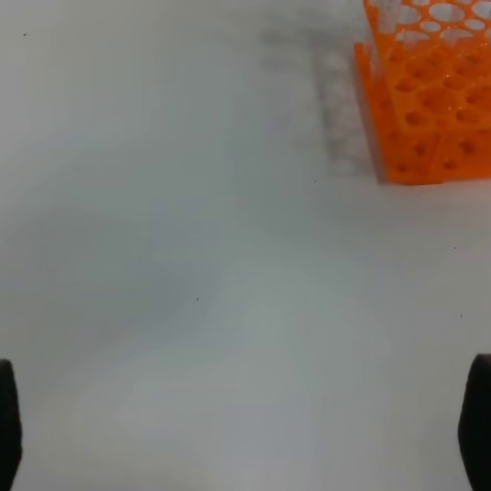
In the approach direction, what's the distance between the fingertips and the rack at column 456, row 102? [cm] Approximately 35.5 cm.
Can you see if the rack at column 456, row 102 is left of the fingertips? No.
